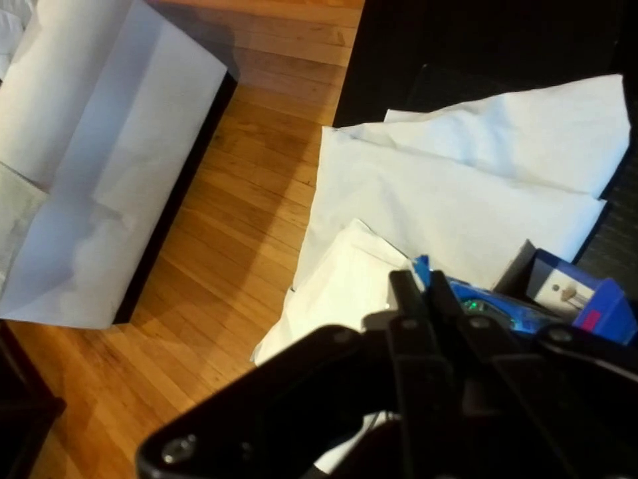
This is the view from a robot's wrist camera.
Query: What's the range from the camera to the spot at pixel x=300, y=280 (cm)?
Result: 45.0
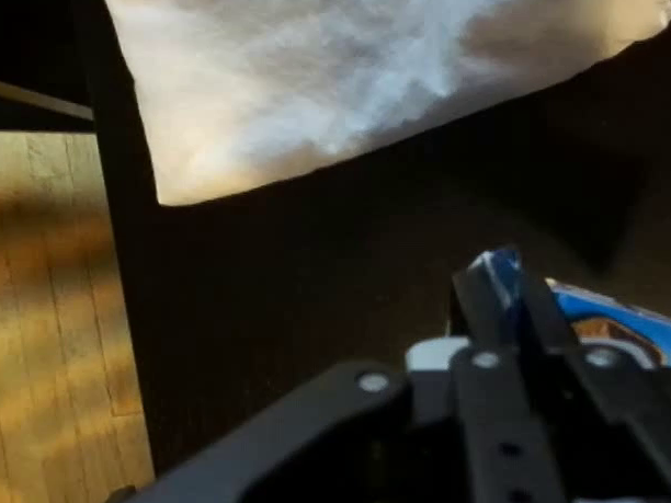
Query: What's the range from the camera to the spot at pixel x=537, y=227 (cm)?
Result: 37.6
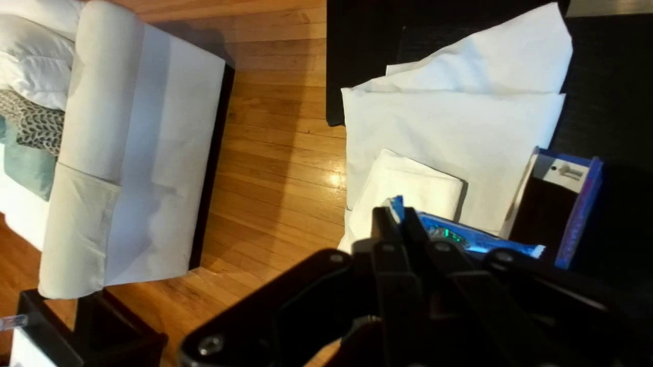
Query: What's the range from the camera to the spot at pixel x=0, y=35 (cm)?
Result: 120.3
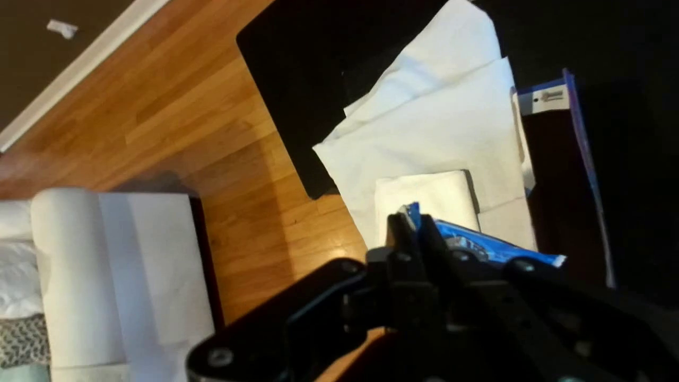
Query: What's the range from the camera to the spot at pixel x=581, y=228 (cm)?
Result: 37.9
